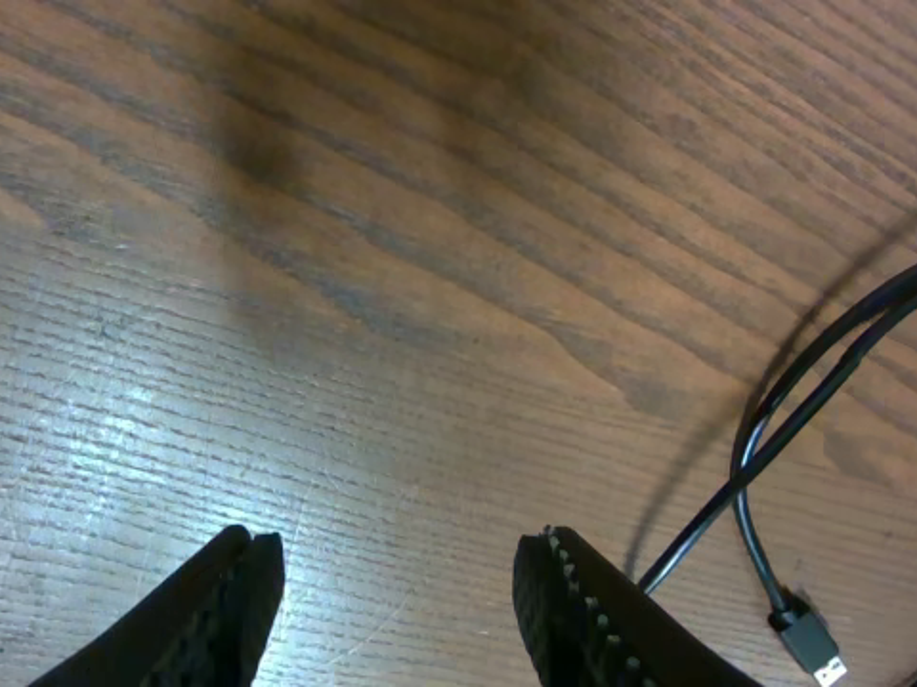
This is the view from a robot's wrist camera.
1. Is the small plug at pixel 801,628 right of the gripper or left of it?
right
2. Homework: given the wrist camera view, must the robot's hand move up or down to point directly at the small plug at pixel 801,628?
down
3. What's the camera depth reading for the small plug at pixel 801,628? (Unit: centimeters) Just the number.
22.5
